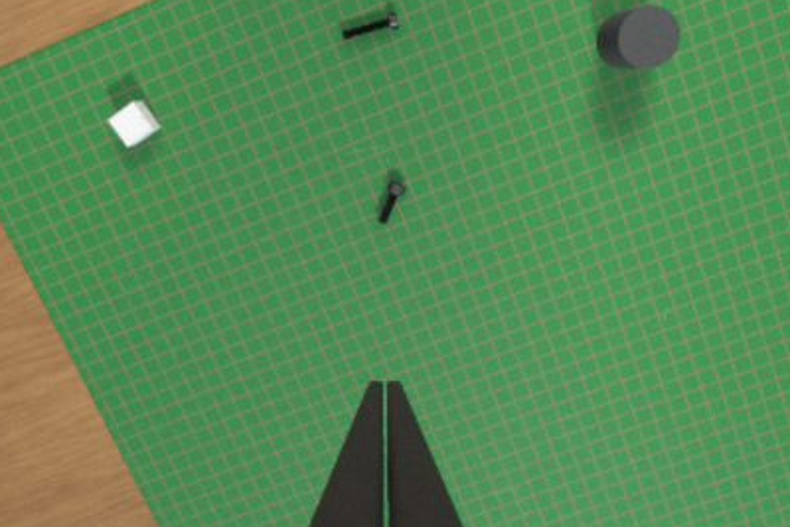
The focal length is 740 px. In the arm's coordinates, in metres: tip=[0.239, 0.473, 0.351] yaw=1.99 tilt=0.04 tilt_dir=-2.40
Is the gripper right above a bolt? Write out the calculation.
Bolt: pixel (392, 200)
Where the gripper would land: (389, 183)
Error right in the picture ≈ 0.001 m
Error up in the picture ≈ -0.009 m
Picture right, in the arm's axes = (cos(yaw), sin(yaw)) = (cos(1.99), sin(1.99)) = (-0.407, 0.913)
Picture up, in the arm's axes = (-sin(yaw), cos(yaw)) = (-0.913, -0.407)
Move = error right * picture right + error up * picture up = 0.001 * (-0.407, 0.913) + (-0.009) * (-0.913, -0.407) = (0.008, 0.005) m
Goal = tip + move = (0.239, 0.473) + (0.008, 0.005) = (0.247, 0.478) m
Length of the move = sqrt(0.008^2 + 0.005^2) = 0.009 m
Lined up (within 0.02 m)? 0.009 < 0.02, so yes
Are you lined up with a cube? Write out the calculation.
Cube: pixel (133, 123)
Where the gripper would land: (389, 183)
Error right in the picture ≈ -0.144 m
Error up in the picture ≈ 0.037 m
Picture right, in the arm's axes = (cos(yaw), sin(yaw)) = (cos(1.99), sin(1.99)) = (-0.407, 0.913)
Picture up, in the arm's axes = (-sin(yaw), cos(yaw)) = (-0.913, -0.407)
Move = error right * picture right + error up * picture up = -0.144 * (-0.407, 0.913) + 0.037 * (-0.913, -0.407) = (0.025, -0.147) m
Goal = tip + move = (0.239, 0.473) + (0.025, -0.147) = (0.264, 0.326) m
Length of the move = sqrt(0.025^2 + (-0.147)^2) = 0.149 m
Lined up (within 0.02 m)? 0.149 >= 0.02, so no
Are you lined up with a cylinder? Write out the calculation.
Cylinder: pixel (638, 38)
Where the gripper would land: (389, 183)
Error right in the picture ≈ 0.127 m
Error up in the picture ≈ 0.079 m
Picture right, in the arm's axes = (cos(yaw), sin(yaw)) = (cos(1.99), sin(1.99)) = (-0.407, 0.913)
Picture up, in the arm's axes = (-sin(yaw), cos(yaw)) = (-0.913, -0.407)
Move = error right * picture right + error up * picture up = 0.127 * (-0.407, 0.913) + 0.079 * (-0.913, -0.407) = (-0.124, 0.084) m
Goal = tip + move = (0.239, 0.473) + (-0.124, 0.084) = (0.115, 0.557) m
Length of the move = sqrt((-0.124)^2 + 0.084^2) = 0.150 m
Lined up (within 0.02 m)? 0.150 >= 0.02, so no
